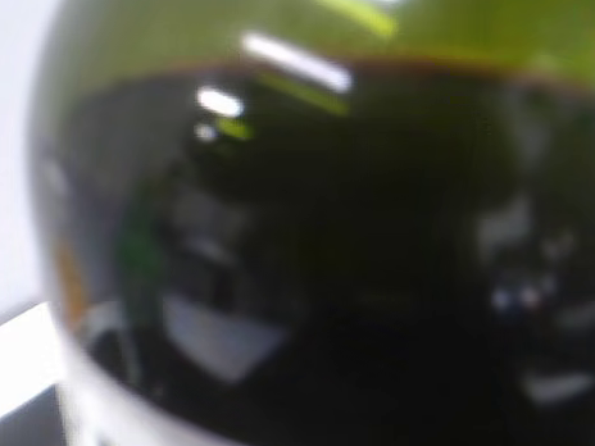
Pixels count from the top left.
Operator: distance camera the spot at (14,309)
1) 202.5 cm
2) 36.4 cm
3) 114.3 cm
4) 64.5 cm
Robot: 2)
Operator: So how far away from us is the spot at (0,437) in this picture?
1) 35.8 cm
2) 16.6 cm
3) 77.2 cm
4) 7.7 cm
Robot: 4)
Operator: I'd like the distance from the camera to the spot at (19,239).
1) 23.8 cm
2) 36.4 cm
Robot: 2)
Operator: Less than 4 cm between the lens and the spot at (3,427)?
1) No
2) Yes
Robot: 1)
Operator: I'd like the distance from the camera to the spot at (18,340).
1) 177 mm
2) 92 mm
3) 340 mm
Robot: 3)
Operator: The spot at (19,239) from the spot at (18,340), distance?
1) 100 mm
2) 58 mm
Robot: 2)
